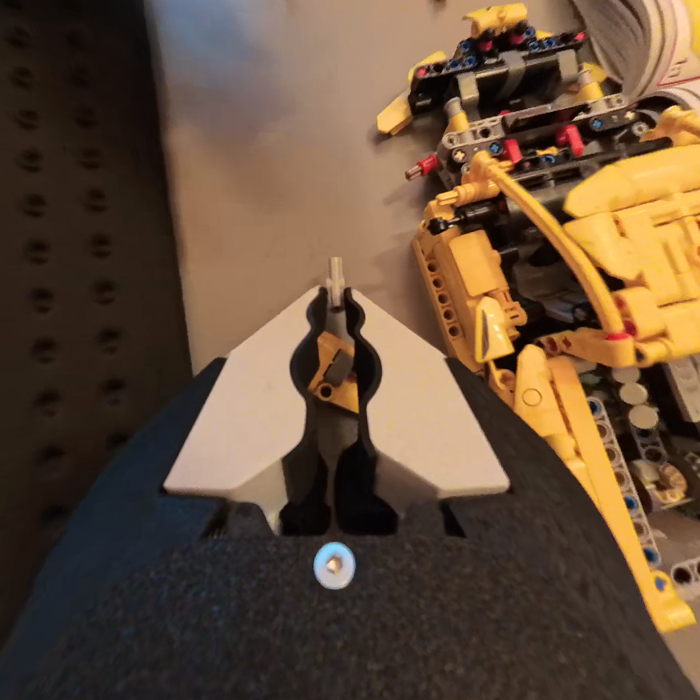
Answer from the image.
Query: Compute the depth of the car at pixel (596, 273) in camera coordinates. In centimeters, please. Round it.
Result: roughly 10 cm
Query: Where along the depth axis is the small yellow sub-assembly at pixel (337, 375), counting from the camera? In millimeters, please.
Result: roughly 148 mm
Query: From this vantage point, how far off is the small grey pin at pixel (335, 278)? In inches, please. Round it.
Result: roughly 6 in
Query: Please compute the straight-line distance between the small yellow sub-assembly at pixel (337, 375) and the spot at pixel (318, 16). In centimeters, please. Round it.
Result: roughly 20 cm
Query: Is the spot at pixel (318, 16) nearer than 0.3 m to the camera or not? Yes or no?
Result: yes
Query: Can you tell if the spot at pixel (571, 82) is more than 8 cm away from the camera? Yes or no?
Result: yes
